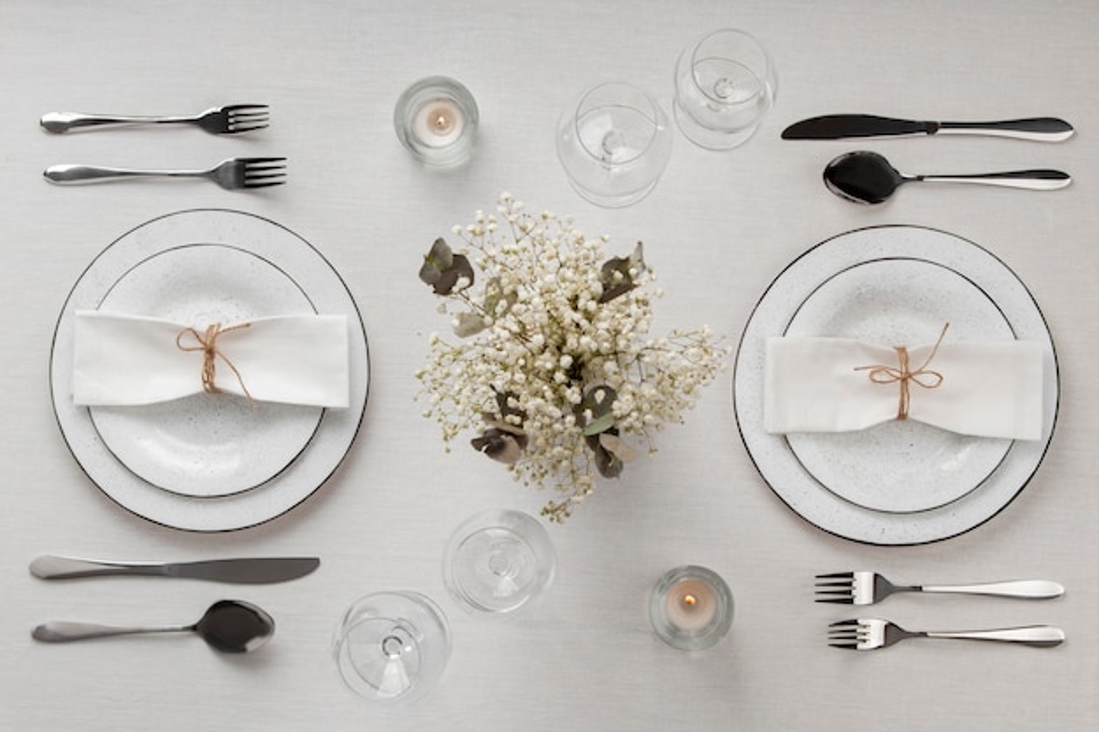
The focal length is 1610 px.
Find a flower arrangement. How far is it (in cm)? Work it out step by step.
Location: (553, 351)
Opposite edges: (441, 239), (648, 450)
Size in the image = √((648 - 441)² + (450 - 239)²) = 296 px
True size ≈ 21.7 cm
Distance from the camera = focal length × true size / size in the image = 1610 × 21.7 / 296 = 118.0 cm
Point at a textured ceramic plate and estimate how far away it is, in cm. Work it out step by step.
Location: (780, 448)
Opposite edges: (868, 543), (906, 227)
Size in the image = √((906 - 868)² + (543 - 227)²) = 318 px
True size ≈ 26.0 cm
Distance from the camera = focal length × true size / size in the image = 1610 × 26.0 / 318 = 131.6 cm
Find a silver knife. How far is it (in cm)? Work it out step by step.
Location: (181, 569)
Opposite edges: (30, 569), (318, 566)
Size in the image = √((318 - 30)² + (569 - 566)²) = 288 px
True size ≈ 23.8 cm
Distance from the camera = focal length × true size / size in the image = 1610 × 23.8 / 288 = 133.0 cm
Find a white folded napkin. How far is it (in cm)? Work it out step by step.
Location: (880, 383)
Opposite edges: (764, 383), (1041, 390)
Size in the image = √((1041 - 764)² + (390 - 383)²) = 277 px
True size ≈ 22.7 cm
Distance from the camera = focal length × true size / size in the image = 1610 × 22.7 / 277 = 131.9 cm
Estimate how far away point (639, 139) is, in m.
1.278
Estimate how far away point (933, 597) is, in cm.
133.6
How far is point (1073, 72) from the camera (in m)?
1.342
